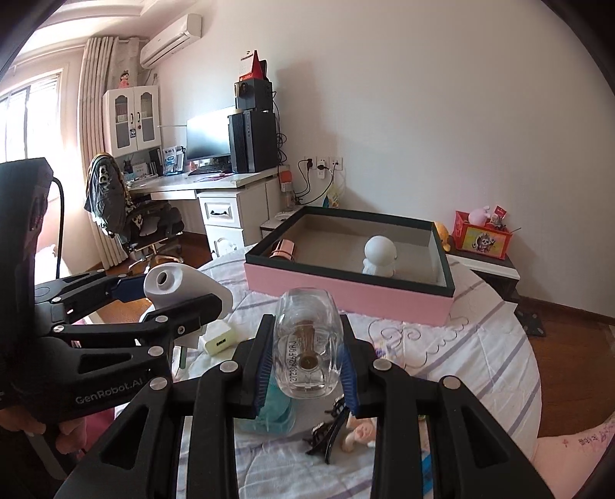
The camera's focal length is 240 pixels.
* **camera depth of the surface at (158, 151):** 75.1 in
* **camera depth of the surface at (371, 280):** 10.6 in
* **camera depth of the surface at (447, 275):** 10.7 in
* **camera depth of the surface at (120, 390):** 2.5 in
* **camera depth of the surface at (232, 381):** 2.8 in
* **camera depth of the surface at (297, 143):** 55.4 in
